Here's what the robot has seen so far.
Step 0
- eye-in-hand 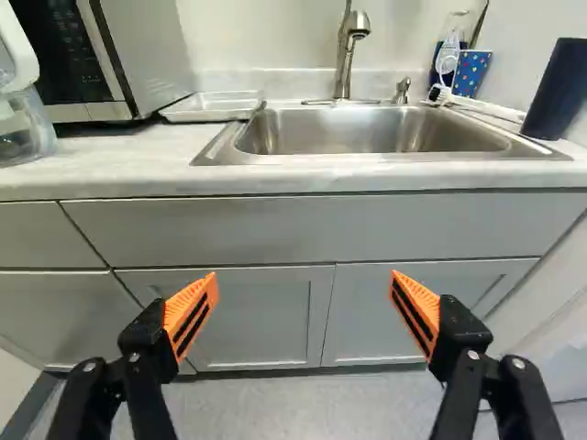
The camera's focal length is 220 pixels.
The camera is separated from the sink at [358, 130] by 721 mm.
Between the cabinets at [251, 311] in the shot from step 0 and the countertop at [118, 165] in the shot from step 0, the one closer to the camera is the countertop.
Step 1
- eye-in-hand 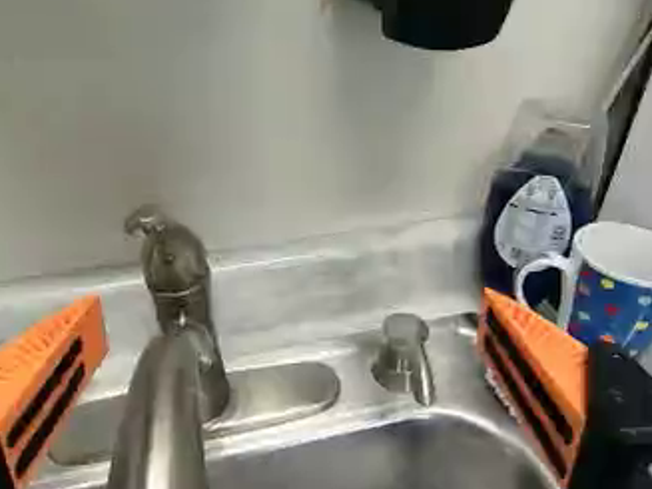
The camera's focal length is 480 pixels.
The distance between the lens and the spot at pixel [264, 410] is 444 mm.
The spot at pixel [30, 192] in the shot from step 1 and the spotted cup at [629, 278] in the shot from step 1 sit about 496 mm from each other.
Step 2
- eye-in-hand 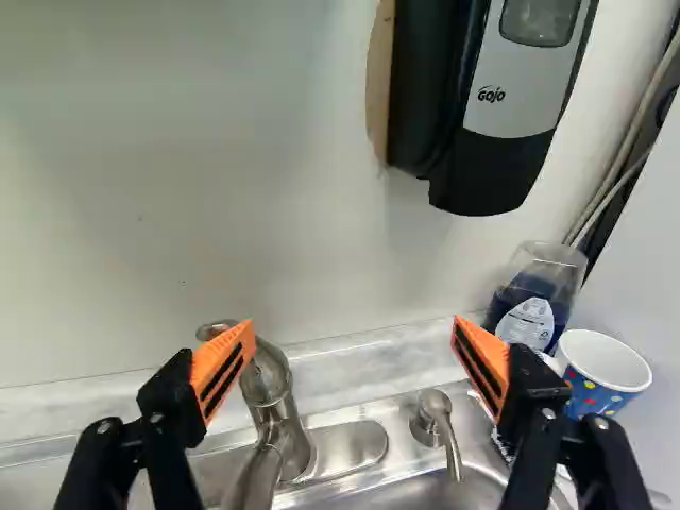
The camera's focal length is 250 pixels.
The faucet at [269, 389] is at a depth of 231 mm.
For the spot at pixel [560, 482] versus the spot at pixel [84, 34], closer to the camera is the spot at pixel [84, 34].
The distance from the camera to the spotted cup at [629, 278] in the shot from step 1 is 397 mm.
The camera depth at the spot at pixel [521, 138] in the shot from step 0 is 421 mm.
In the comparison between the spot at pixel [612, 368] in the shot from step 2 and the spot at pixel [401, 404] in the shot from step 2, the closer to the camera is the spot at pixel [612, 368] in the shot from step 2.
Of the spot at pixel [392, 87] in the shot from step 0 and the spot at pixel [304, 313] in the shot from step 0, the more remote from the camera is the spot at pixel [392, 87] in the shot from step 0.
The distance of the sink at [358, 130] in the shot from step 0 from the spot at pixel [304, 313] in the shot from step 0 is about 591 mm.
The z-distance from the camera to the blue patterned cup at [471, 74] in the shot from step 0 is 618 mm.
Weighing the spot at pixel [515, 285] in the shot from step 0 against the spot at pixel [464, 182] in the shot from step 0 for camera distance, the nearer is the spot at pixel [464, 182] in the shot from step 0.
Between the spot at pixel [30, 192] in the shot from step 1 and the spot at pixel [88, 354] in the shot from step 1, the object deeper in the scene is the spot at pixel [30, 192] in the shot from step 1.
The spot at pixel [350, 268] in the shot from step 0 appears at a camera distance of 450 mm.
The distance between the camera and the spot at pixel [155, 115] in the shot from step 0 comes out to 539 mm.
